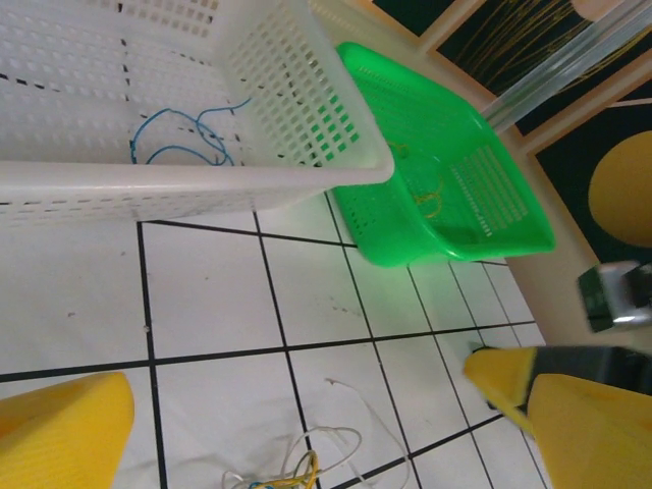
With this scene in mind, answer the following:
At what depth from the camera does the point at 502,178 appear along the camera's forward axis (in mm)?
625

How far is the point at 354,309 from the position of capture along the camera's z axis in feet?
1.233

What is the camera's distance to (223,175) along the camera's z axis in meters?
0.200

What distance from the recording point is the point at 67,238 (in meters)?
0.241

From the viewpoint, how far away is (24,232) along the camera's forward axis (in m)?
0.227

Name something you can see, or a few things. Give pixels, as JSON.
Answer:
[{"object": "blue wire", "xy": [179, 147]}, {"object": "cables", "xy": [293, 468]}]

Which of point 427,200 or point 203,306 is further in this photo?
point 427,200

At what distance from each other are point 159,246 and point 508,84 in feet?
2.281

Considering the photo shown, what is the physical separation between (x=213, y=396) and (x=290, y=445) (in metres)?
0.064

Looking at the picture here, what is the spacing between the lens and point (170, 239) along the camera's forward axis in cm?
28.6

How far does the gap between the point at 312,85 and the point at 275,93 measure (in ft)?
0.136

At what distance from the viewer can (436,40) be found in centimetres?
58.9

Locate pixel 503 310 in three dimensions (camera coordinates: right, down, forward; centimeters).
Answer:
(26.0, 9.2, 58.1)

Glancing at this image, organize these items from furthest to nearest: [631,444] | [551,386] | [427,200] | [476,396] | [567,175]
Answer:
[567,175] → [427,200] → [476,396] → [551,386] → [631,444]

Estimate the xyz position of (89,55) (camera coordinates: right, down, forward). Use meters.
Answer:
(-0.186, -0.151, 0.315)

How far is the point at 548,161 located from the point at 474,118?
7.41 inches

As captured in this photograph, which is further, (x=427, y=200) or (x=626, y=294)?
(x=427, y=200)

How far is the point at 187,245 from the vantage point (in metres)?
0.294
